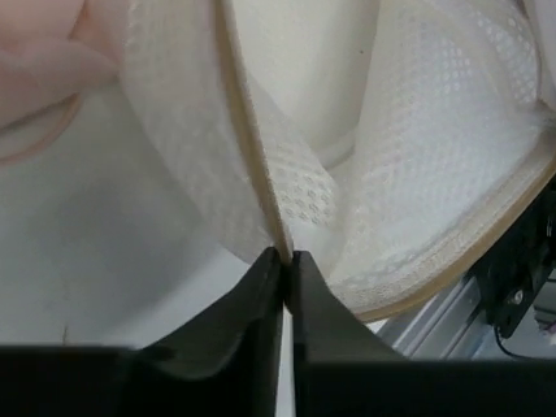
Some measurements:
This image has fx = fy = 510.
farther one between pixel (183, 39) and pixel (302, 29): pixel (302, 29)
farther one between pixel (157, 316) and pixel (18, 192): pixel (157, 316)
depth reading for pixel (172, 148): 16.8 centimeters
